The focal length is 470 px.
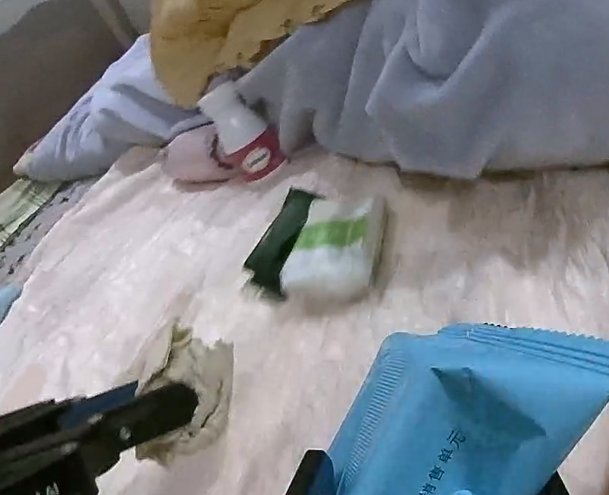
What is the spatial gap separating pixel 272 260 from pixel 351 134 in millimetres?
109

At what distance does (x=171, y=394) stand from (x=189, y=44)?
39.9 centimetres

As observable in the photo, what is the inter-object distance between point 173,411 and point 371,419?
0.331 ft

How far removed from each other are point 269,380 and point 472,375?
0.595 feet

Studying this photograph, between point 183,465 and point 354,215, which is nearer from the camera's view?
point 183,465

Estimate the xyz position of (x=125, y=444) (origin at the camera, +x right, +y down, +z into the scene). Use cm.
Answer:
(-7.3, 7.1, 16.1)

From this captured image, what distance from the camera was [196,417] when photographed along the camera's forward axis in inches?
7.48

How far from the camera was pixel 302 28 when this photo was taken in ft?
1.064

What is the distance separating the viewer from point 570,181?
0.220m

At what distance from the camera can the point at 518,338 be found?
10.5 cm

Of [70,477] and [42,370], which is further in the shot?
[42,370]

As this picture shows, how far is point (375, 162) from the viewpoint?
349mm

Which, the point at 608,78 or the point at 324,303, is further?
the point at 324,303

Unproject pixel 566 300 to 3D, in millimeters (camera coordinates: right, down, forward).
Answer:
(113, 20, 180)

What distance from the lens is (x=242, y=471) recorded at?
0.728ft

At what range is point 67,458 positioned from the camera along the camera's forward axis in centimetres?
12.4

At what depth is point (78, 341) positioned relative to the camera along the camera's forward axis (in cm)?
43.8

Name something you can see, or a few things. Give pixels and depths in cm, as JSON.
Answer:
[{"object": "blue snack wrapper", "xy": [452, 489], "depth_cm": 8.9}]
